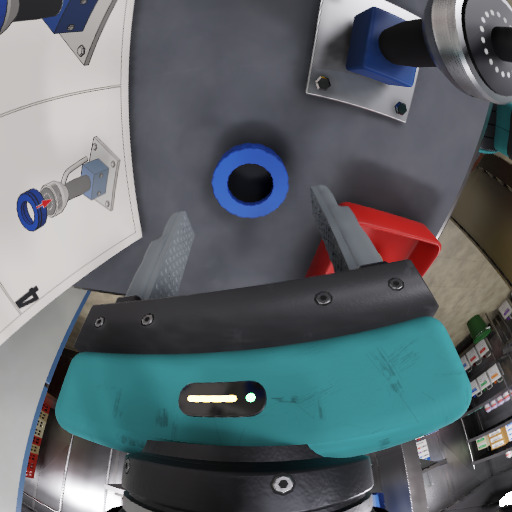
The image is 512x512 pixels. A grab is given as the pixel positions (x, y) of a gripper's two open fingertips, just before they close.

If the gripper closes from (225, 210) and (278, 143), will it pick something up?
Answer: Yes

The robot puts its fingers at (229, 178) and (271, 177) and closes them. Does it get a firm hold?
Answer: No

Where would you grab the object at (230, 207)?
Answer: [[200, 178], [299, 179]]

